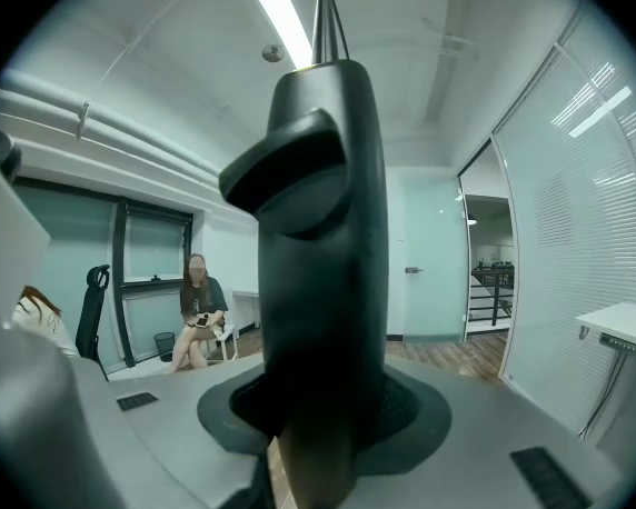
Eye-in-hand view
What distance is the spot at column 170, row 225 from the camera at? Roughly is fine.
The camera is 1.8 metres from the spot at column 170, row 225.

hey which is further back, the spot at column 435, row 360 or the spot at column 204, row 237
The spot at column 204, row 237, by depth.

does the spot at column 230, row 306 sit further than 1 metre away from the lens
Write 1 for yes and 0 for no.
1

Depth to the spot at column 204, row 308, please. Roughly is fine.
The depth is 1.3 metres.

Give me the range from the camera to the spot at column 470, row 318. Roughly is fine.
About 2.1 metres from the camera.

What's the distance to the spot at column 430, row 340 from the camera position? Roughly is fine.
It's 1.9 metres away.

